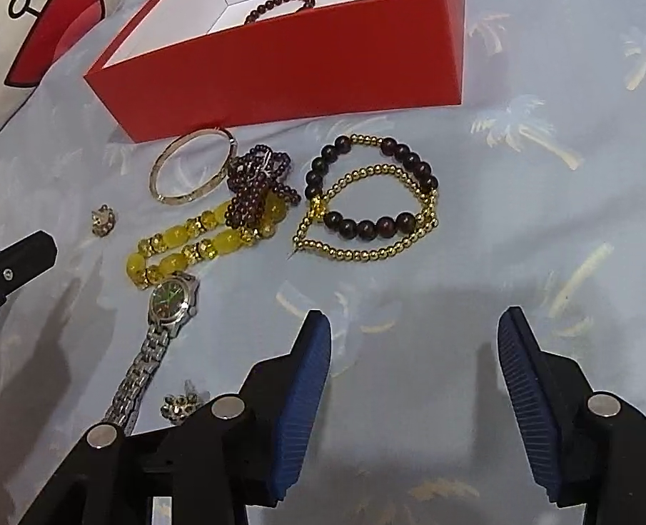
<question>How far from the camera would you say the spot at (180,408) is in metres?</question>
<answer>0.159m</answer>
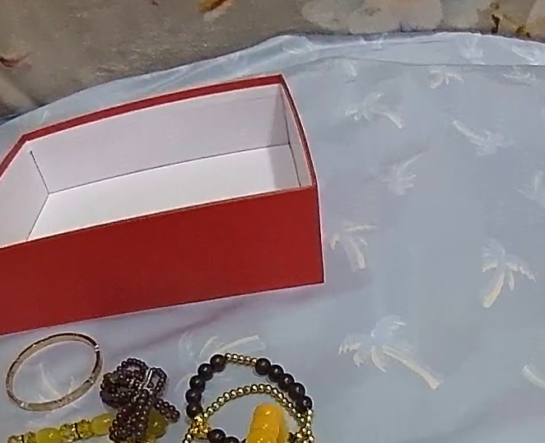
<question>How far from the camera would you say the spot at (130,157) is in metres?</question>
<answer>0.429m</answer>
